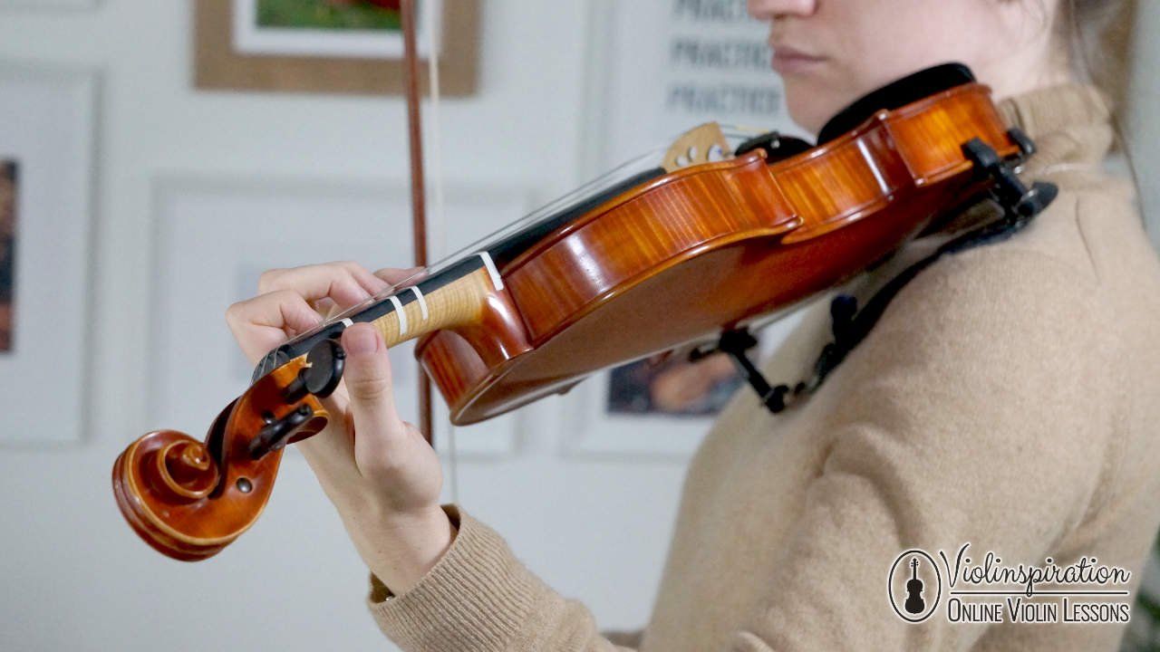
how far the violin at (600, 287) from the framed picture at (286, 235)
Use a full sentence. Measured in 3D, the distance from the violin at (600, 287) to the framed picture at (286, 235) is 0.802 meters.
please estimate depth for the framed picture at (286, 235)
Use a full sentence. As far as I can tell, the framed picture at (286, 235) is 1.488 meters from the camera.
